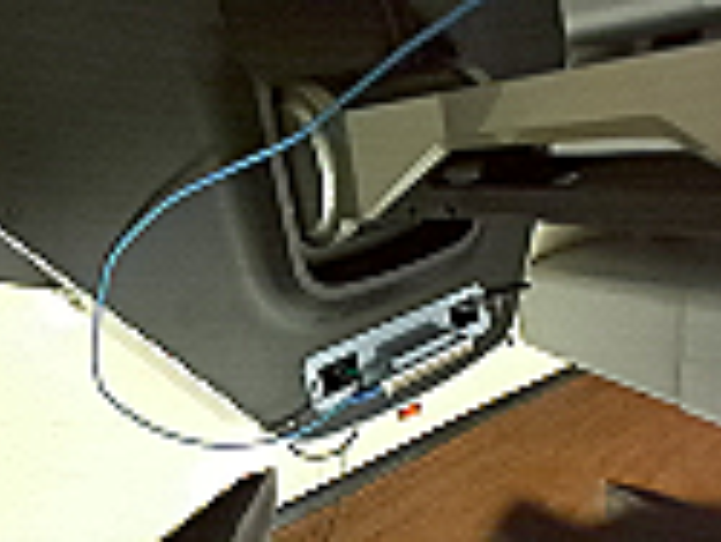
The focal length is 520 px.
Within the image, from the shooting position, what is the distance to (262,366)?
1.397ft

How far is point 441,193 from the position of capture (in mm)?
325

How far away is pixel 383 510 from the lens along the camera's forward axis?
985mm

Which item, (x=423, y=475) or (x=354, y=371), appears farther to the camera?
(x=423, y=475)

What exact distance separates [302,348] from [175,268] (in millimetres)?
126

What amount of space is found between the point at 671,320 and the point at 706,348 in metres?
0.065

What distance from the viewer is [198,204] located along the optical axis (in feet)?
1.286

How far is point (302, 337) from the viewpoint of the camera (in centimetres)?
44.4

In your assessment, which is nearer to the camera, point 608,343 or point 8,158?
point 8,158

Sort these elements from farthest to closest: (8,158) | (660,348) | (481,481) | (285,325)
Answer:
(481,481) → (660,348) → (285,325) → (8,158)

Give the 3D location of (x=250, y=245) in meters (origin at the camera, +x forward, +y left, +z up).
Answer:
(0.411, 0.086, 0.020)

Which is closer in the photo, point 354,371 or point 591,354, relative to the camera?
point 354,371

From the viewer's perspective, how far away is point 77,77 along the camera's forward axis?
35.6cm

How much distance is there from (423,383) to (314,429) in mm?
123

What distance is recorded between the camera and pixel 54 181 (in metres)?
0.349

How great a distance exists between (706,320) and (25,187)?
3.006 ft

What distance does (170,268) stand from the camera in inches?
15.17

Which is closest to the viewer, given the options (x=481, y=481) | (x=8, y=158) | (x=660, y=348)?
(x=8, y=158)

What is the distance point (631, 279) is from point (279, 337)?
2.466 ft

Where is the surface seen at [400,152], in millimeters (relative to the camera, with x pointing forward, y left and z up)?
(325, -25, 73)

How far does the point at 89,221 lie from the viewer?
1.179 feet

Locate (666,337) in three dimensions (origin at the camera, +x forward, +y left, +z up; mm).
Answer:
(889, -513, -112)

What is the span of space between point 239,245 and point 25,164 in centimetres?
15.1
